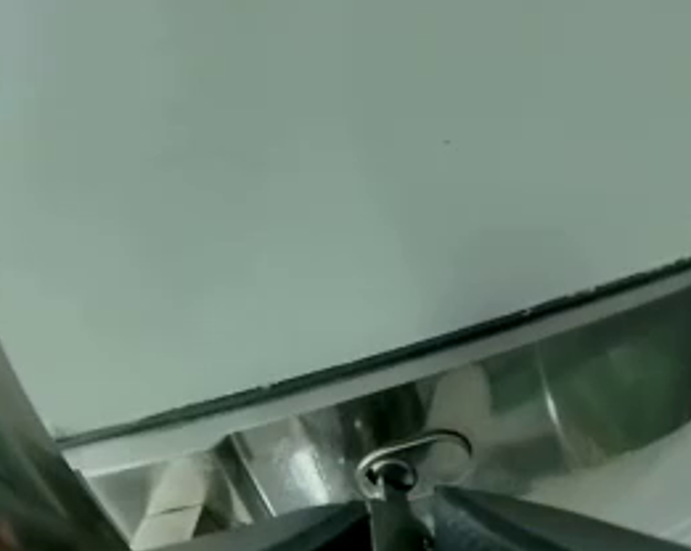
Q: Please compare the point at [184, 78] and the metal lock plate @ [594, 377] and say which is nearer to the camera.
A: point at [184, 78]
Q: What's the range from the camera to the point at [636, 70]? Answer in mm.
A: 111
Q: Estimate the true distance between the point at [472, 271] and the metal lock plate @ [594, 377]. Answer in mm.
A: 70
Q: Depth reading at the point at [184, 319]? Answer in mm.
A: 126
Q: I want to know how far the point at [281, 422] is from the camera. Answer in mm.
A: 138
